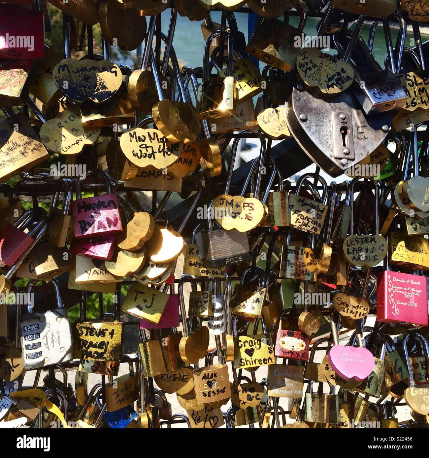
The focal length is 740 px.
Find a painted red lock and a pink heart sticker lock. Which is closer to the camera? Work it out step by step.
Painted red lock: pixel (95, 212), depth ≈ 60.2 cm
Pink heart sticker lock: pixel (351, 361), depth ≈ 66.3 cm
Comparison: 60.2 < 66.3
Answer: painted red lock
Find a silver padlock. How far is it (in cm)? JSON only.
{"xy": [46, 334], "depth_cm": 61.5}
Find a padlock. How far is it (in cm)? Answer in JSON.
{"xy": [335, 131], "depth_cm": 61.5}
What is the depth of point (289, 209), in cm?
65.6
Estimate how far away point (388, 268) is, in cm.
69.2
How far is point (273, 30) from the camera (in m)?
0.618
